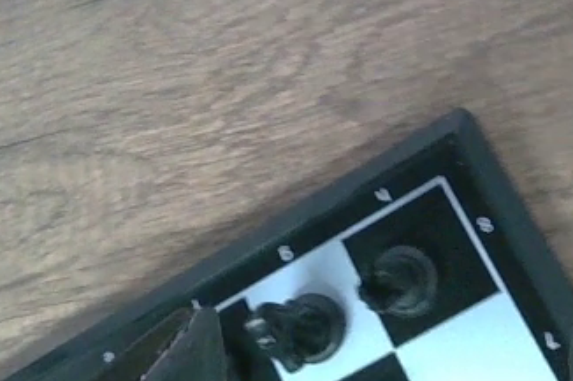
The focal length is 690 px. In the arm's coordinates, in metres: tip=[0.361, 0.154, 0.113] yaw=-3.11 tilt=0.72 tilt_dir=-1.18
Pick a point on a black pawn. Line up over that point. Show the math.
Black pawn: at (401, 281)
Going straight down, the gripper lands at: (492, 312)
Offset right in the picture ≈ -0.018 m
Offset up in the picture ≈ 0.008 m
Picture right, in the arm's axes = (cos(yaw), sin(yaw)) = (cos(-3.11), sin(-3.11)) = (-1.000, -0.032)
Picture up, in the arm's axes = (-sin(yaw), cos(yaw)) = (0.032, -1.000)
Move = offset right * picture right + offset up * picture up = -0.018 * (-1.000, -0.032) + 0.008 * (0.032, -1.000) = (0.018, -0.007) m
New position = tip + move = (0.361, 0.154) + (0.018, -0.007) = (0.379, 0.147) m
Length of the move = sqrt(0.018^2 + (-0.007)^2) = 0.019 m
Lined up already (within 0.02 m)? 0.019 < 0.02, so yes
